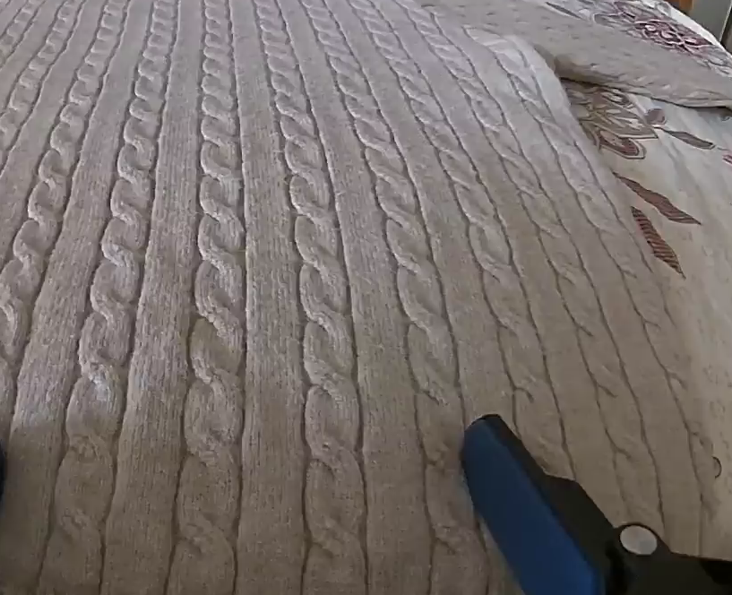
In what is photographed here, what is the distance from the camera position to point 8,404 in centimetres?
10.3

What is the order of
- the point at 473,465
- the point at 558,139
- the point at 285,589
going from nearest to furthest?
the point at 285,589 → the point at 473,465 → the point at 558,139

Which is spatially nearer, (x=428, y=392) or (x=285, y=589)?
(x=285, y=589)

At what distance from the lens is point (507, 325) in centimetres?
14.9

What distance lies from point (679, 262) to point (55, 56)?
0.286 meters

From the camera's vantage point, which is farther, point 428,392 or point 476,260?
point 476,260

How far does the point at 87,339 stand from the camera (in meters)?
0.119

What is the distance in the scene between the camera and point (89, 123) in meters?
0.178

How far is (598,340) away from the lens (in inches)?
5.94

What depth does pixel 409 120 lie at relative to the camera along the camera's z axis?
8.18 inches

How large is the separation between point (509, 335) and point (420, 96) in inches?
4.81

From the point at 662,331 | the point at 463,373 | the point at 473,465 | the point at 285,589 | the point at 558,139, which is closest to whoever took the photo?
the point at 285,589

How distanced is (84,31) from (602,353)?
275mm

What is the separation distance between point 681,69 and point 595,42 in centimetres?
9.3

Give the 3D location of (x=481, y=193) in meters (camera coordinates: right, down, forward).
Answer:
(0.040, -0.034, 0.184)

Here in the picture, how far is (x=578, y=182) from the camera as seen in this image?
0.198 meters

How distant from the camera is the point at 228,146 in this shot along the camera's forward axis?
0.583 feet

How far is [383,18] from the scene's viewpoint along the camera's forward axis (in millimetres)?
283

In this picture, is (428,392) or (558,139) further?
(558,139)

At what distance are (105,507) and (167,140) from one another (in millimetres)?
127

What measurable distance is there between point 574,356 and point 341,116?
120 mm

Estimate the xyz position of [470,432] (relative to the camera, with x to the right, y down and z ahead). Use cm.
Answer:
(2.4, 2.9, 11.9)

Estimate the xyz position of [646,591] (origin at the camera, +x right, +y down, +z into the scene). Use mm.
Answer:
(43, 41, 65)
